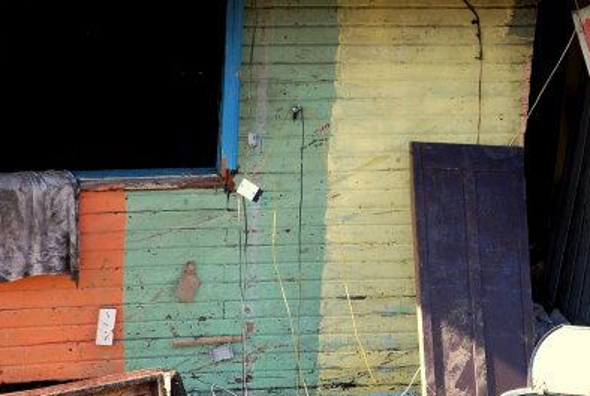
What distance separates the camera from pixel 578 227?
2024 centimetres

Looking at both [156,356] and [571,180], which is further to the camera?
[571,180]

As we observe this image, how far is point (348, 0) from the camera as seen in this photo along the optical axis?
1692 cm

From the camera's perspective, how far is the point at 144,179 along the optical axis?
16.8 meters

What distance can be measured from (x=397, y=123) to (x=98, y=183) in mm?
1943

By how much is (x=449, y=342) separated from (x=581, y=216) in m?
3.74

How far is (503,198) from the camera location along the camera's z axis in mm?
17230

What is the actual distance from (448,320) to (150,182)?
1.96 meters

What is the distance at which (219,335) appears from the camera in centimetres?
1727

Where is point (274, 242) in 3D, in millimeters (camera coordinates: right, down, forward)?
(-124, 271, 17238)

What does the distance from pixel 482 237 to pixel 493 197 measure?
11.3 inches

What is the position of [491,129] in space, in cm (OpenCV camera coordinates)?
(123, -42, 1749)

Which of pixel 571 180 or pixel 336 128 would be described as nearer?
pixel 336 128

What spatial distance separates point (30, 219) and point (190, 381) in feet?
5.60

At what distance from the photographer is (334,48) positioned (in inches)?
670

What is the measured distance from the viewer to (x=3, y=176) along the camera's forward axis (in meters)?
16.2

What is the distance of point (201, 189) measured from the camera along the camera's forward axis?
1695cm

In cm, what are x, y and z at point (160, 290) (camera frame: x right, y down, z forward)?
(-81, 56, 1703)

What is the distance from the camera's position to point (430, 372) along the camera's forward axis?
1652 cm

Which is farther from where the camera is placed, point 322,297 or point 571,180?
point 571,180

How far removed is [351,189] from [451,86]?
34.9 inches
